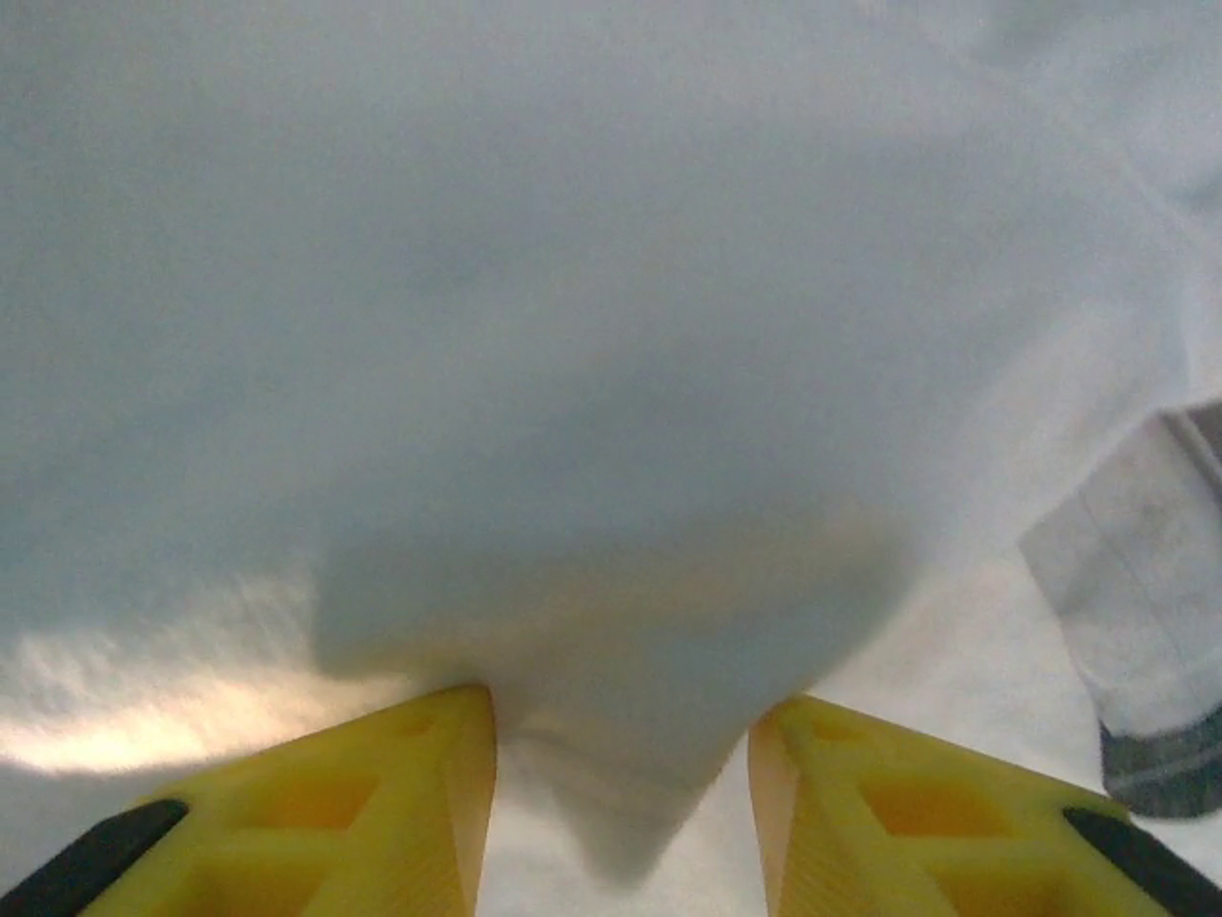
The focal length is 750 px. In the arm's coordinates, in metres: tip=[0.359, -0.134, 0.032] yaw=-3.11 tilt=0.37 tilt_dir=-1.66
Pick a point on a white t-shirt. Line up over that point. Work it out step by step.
White t-shirt: pixel (611, 383)
Spot straight below the gripper: (618, 696)
Offset right in the picture ≈ -0.001 m
Offset up in the picture ≈ 0.043 m
Picture right, in the arm's axes = (cos(yaw), sin(yaw)) = (cos(-3.11), sin(-3.11)) = (-1.000, -0.032)
Picture up, in the arm's axes = (-sin(yaw), cos(yaw)) = (0.032, -1.000)
Move = offset right × picture right + offset up × picture up = -0.001 × (-1.000, -0.032) + 0.043 × (0.032, -1.000) = (0.002, -0.043) m
Goal = tip + move = (0.359, -0.134) + (0.002, -0.043) = (0.361, -0.177) m
Distance to move = √(0.002² + (-0.043)²) = 0.043 m
Lined up before moving (within 0.02 m)? 0.043 ≥ 0.02, so no
